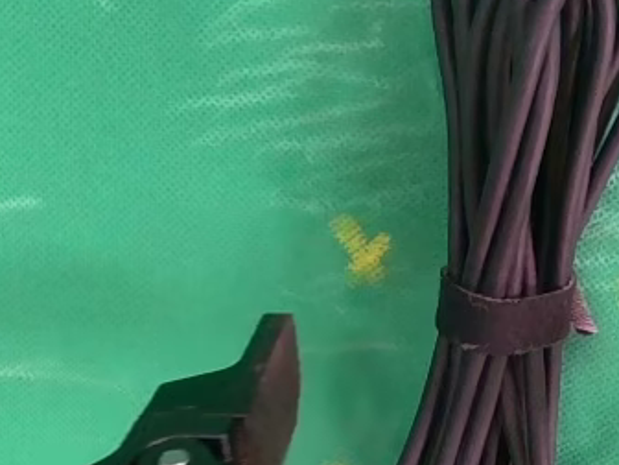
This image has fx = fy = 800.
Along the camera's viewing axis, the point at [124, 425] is 8.1 in out.
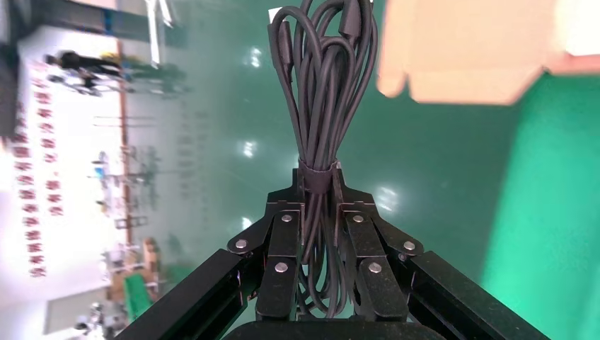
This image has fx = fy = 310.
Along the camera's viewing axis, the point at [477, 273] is 18.2 in out.
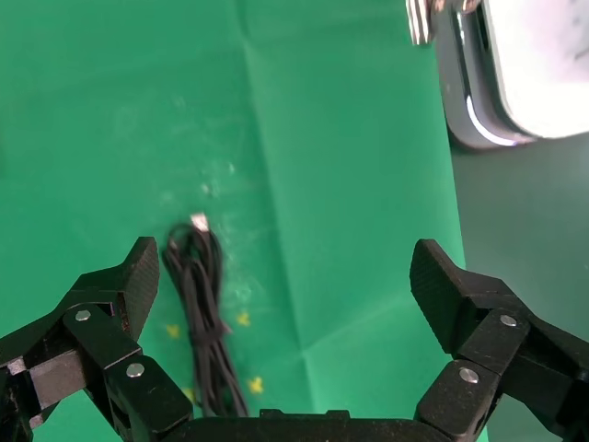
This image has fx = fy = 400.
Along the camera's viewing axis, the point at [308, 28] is 11.9 in out.
